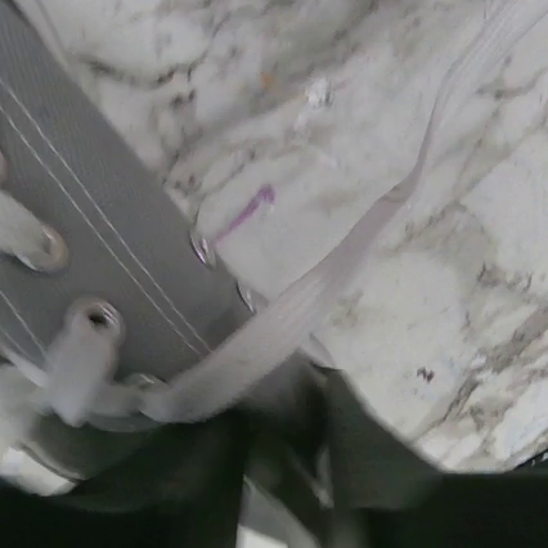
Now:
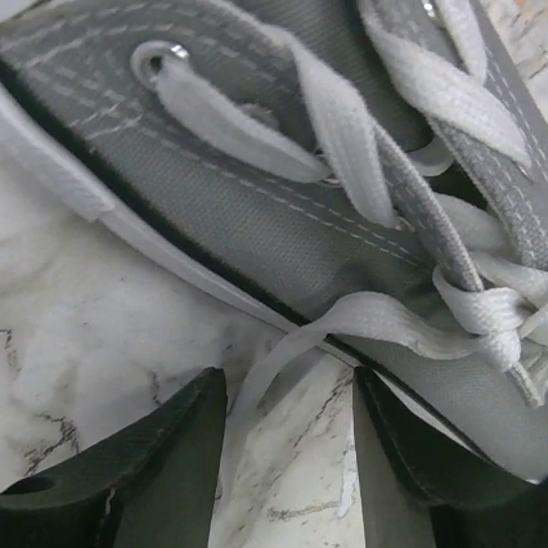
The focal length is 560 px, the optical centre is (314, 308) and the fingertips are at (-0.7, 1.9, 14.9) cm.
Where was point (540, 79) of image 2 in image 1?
[287, 161]
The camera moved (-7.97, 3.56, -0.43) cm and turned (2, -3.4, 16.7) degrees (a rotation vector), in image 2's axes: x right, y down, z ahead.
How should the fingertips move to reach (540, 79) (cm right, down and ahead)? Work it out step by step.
In image 1: (287, 161)
Lens distortion: small
Without the rotation = (287, 161) rotated by (-2, 3.4, -16.7) degrees = (282, 191)
Parallax in x = 282 − 540 = -258 px
Pixels from centre = 282 − 314 = -32 px
Depth = (focal length × move right − pixels from centre × move ahead) / parallax = (560 × (-7.97) − (-32) × (-0.43)) / (-258) = (-4463.2 − 13.76) / (-258) = -4476.96 / (-258) = 17.4 cm
Right of the camera ≈ 7.1 cm
Down from the camera ≈ -7.2 cm
From the fingertips = (right, down, depth) − fingertips = (7.1, -7.2, 17.4) − (-0.7, 1.9, 14.9) = (7.8, -9.1, 2.5) cm
Between the fingers? no
